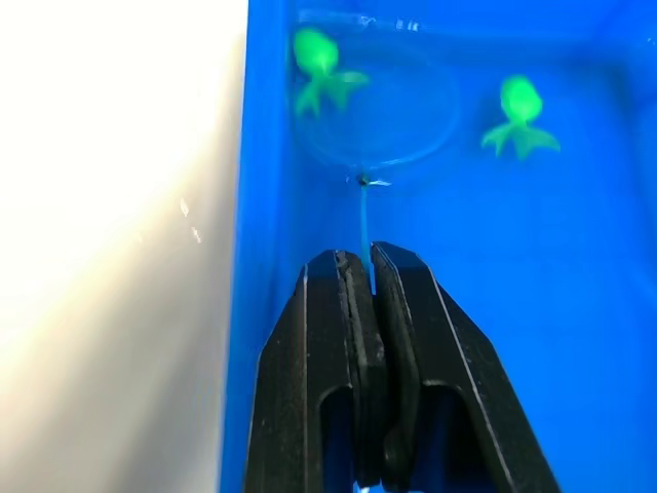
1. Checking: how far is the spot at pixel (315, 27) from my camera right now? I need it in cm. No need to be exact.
18 cm
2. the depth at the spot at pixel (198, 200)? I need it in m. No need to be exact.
0.18 m
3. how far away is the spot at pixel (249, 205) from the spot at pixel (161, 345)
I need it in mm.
92 mm
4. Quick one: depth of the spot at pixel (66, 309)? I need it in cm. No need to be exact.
16 cm
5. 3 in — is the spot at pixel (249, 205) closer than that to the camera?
Nope
